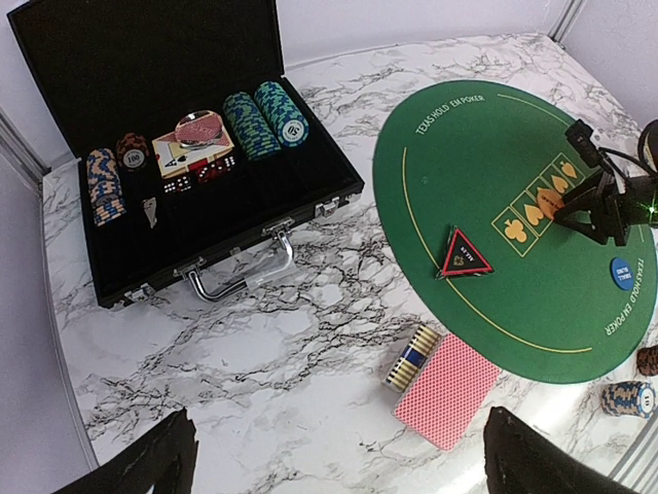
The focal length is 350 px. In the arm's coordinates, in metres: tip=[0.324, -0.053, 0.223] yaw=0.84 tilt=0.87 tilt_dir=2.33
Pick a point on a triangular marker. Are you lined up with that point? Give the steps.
Triangular marker: pixel (465, 261)
Going straight down, the gripper lands at: (318, 414)
Error right in the picture: about 0.154 m
Error up in the picture: about 0.146 m
Picture right, in the arm's axes = (cos(yaw), sin(yaw)) = (cos(0.84), sin(0.84)) = (0.667, 0.745)
Picture up, in the arm's axes = (-sin(yaw), cos(yaw)) = (-0.745, 0.667)
Move = error right * picture right + error up * picture up = 0.154 * (0.667, 0.745) + 0.146 * (-0.745, 0.667) = (-0.006, 0.212) m
Target = tip + move = (0.324, -0.053) + (-0.006, 0.212) = (0.318, 0.159) m
Distance to move = sqrt((-0.006)^2 + 0.212^2) = 0.212 m
Lined up (within 0.02 m)? 0.212 >= 0.02, so no
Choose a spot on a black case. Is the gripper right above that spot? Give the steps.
Black case: pixel (119, 67)
Going straight down, the gripper lands at: (318, 414)
Error right in the picture: about -0.230 m
Error up in the picture: about 0.324 m
Picture right, in the arm's axes = (cos(yaw), sin(yaw)) = (cos(0.84), sin(0.84)) = (0.667, 0.745)
Picture up, in the arm's axes = (-sin(yaw), cos(yaw)) = (-0.745, 0.667)
Move = error right * picture right + error up * picture up = -0.230 * (0.667, 0.745) + 0.324 * (-0.745, 0.667) = (-0.395, 0.045) m
Target = tip + move = (0.324, -0.053) + (-0.395, 0.045) = (-0.071, -0.008) m
Distance to move = sqrt((-0.395)^2 + 0.045^2) = 0.398 m
Lined up (within 0.02 m)? 0.398 >= 0.02, so no
